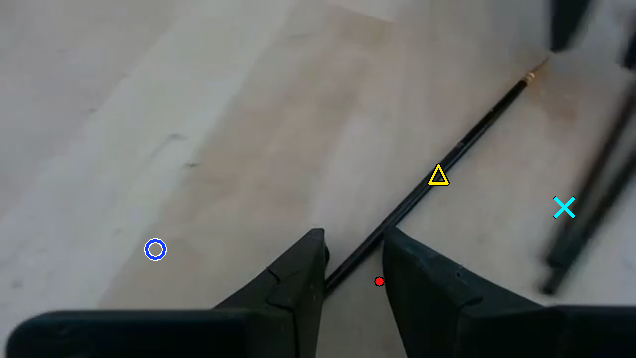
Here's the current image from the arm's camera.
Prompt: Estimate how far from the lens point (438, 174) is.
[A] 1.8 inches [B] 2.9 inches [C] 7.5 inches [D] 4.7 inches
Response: [D]

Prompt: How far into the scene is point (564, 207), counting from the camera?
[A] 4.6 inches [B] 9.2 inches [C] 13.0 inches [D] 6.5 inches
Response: [A]

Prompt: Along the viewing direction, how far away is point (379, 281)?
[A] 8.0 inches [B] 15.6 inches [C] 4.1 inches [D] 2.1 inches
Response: [C]

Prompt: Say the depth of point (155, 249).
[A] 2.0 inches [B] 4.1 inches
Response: [B]

